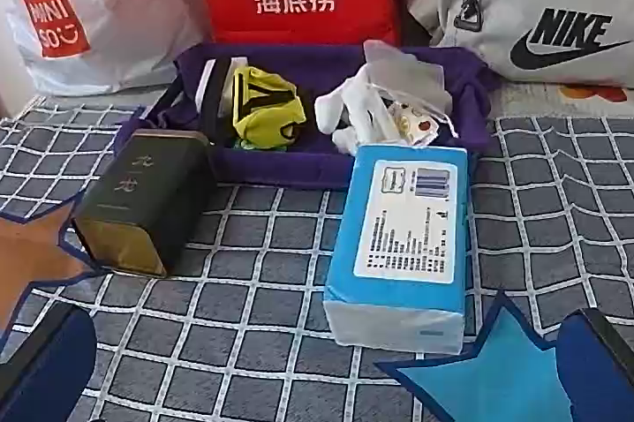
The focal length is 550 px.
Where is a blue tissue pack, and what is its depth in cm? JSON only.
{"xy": [396, 279], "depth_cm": 33.6}
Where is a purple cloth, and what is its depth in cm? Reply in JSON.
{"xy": [308, 163], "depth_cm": 47.4}
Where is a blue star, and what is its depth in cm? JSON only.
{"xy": [500, 403], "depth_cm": 30.9}
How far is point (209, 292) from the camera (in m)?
0.41
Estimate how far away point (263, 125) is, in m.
0.52
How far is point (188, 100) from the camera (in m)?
0.62
